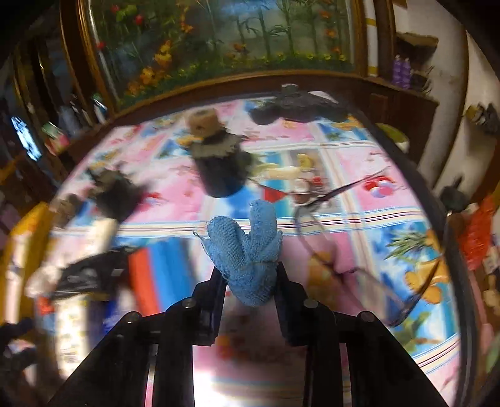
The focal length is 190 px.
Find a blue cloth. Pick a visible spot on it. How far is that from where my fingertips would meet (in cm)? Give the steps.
Where the fingertips would meet: at (248, 269), depth ≈ 12.9 cm
Blue cloth: at (245, 259), depth ≈ 9.3 cm
Ahead = object depth - fingertip depth = 9.3 - 12.9 = -3.6 cm
Right of the fingertips ≈ -0.2 cm
Down from the fingertips ≈ -1.5 cm
Straight-line distance = √(ahead² + right² + down²) = √((-3.6)² + (-0.2)² + (-1.5)²) = 3.9 cm
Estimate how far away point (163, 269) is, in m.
0.147
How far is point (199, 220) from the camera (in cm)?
20.2
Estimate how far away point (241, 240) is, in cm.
9.8
